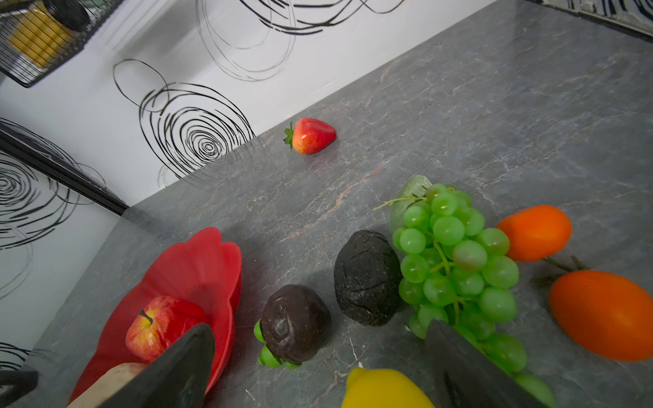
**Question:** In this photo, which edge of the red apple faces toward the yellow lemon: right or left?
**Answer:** Right

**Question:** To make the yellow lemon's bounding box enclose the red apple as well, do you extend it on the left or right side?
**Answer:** Left

